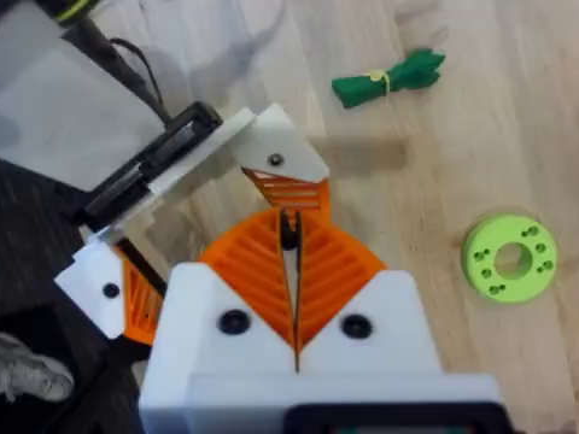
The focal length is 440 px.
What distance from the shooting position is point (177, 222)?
1.462ft

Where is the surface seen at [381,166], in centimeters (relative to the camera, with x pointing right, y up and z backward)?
(9.1, 5.0, -43.7)

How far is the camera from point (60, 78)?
0.175 metres

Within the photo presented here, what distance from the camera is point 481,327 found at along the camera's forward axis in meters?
0.465

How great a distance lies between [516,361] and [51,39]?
0.504 meters

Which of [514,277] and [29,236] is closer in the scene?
[514,277]

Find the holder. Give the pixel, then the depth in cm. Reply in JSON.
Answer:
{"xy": [515, 288], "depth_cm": 43.6}

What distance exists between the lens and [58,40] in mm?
160

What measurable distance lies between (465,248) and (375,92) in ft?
0.591

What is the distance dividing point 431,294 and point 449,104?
0.193m

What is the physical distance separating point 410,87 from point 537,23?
0.136 meters

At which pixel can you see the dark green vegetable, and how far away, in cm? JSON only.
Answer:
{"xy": [386, 75], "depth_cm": 40.0}

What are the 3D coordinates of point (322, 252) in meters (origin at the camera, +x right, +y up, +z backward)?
(0.013, -0.014, -0.173)

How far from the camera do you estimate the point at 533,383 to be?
0.476 m

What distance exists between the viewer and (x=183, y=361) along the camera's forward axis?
0.418ft

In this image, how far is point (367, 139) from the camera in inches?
17.02

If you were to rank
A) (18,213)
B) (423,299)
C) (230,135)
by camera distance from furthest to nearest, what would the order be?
(18,213)
(423,299)
(230,135)

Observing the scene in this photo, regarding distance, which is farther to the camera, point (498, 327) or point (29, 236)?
point (29, 236)

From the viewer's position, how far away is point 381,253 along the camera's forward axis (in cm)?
45.2
